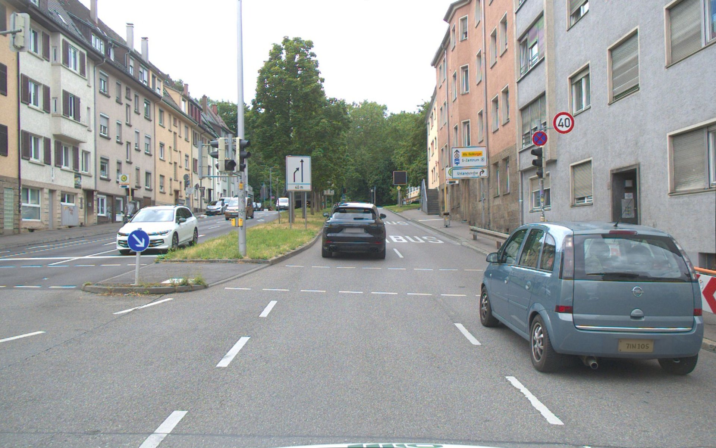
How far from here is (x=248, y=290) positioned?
11865mm

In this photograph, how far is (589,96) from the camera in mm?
18432

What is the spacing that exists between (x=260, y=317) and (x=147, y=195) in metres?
47.1

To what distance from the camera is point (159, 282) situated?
11415 millimetres

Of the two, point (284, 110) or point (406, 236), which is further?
point (284, 110)

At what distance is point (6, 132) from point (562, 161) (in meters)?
27.6

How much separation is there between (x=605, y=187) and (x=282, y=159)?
68.2 feet

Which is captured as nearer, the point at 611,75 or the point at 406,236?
the point at 611,75

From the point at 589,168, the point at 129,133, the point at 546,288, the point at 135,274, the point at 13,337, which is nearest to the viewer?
the point at 546,288

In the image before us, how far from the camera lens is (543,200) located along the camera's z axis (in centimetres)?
2246

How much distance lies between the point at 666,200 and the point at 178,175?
55582 mm

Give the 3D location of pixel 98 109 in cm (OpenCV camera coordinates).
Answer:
(-1889, -752, 4289)

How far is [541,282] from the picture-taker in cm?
678

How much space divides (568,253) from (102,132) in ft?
143

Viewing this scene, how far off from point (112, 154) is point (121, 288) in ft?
122

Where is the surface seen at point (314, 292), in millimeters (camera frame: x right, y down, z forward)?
(-965, 1349, 11840)

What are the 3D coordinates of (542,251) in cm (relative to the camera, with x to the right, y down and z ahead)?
(208, 35, 701)

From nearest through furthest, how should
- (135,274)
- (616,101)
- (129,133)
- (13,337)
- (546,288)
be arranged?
(546,288) < (13,337) < (135,274) < (616,101) < (129,133)

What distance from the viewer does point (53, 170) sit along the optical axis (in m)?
36.2

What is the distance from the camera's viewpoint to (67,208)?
37.9m

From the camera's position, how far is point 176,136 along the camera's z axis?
205 feet

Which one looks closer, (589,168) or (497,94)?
(589,168)

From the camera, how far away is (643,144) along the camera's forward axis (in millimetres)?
14575
